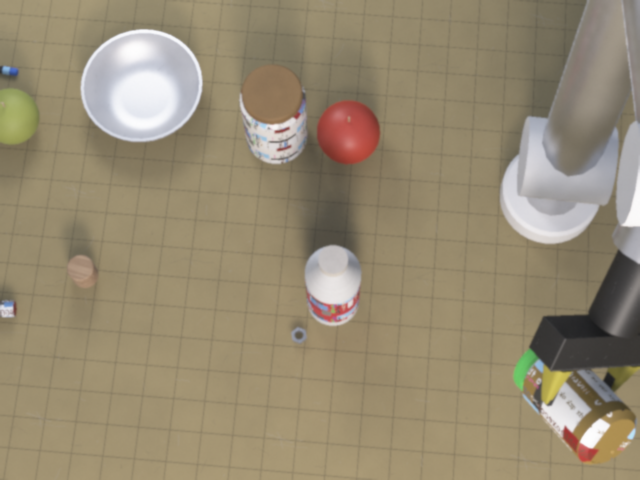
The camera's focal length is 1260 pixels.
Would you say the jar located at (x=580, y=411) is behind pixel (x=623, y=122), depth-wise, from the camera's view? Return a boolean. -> false
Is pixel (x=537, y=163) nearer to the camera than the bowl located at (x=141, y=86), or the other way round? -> pixel (x=537, y=163)
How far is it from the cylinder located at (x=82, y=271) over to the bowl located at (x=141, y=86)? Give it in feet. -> 0.8 ft
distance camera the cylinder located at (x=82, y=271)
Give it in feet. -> 4.6 ft
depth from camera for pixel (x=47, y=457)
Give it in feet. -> 4.5 ft
